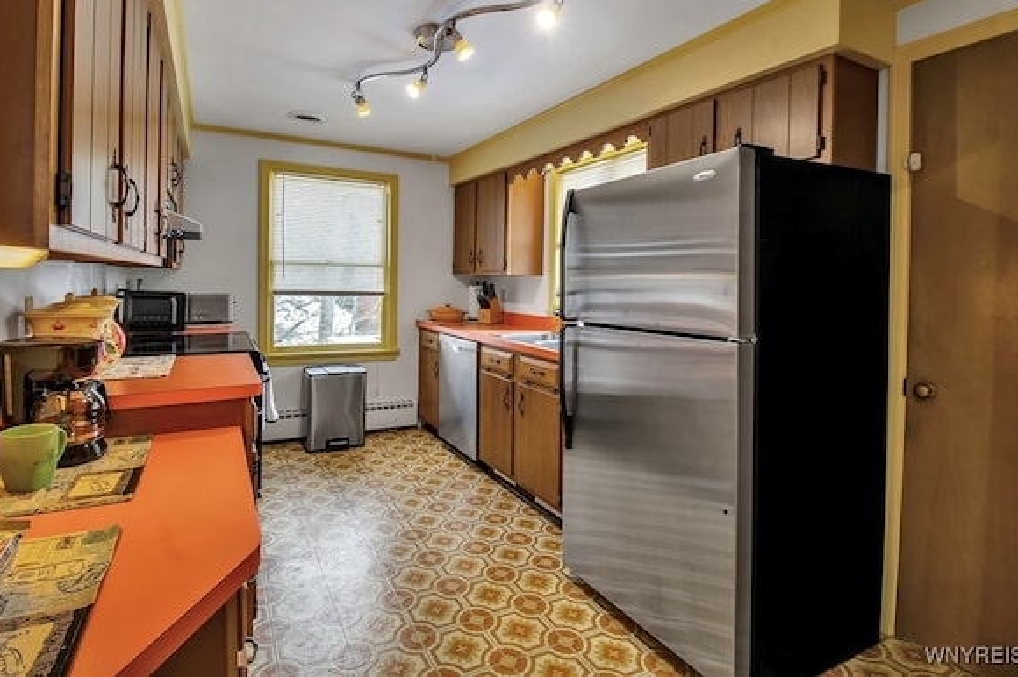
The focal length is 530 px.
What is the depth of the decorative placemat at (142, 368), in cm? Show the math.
Edges: (105, 369), (173, 365)
Physical size ≈ 26.0 cm
Size in pixels = √((173 − 105)² + (369 − 365)²) = 68 px
Depth = focal length × physical size / size in pixels = 530 × 26.0 / 68 = 202.6 cm
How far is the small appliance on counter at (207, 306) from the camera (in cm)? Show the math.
Edges: (186, 309), (233, 309)
Physical size ≈ 34.5 cm
Size in pixels = 233 − 186 = 47 px
Depth = focal length × physical size / size in pixels = 530 × 34.5 / 47 = 389.0 cm
